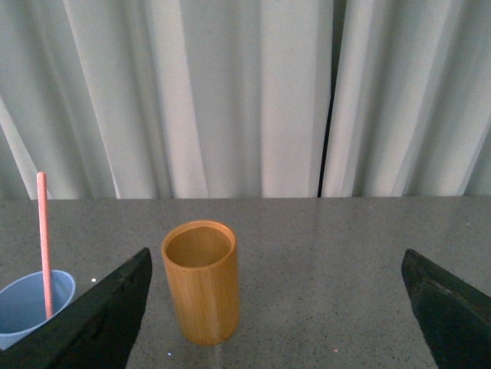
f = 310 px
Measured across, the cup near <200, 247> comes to 74 mm.
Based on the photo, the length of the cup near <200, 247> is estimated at 149 mm.
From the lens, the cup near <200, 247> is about 374 mm away.
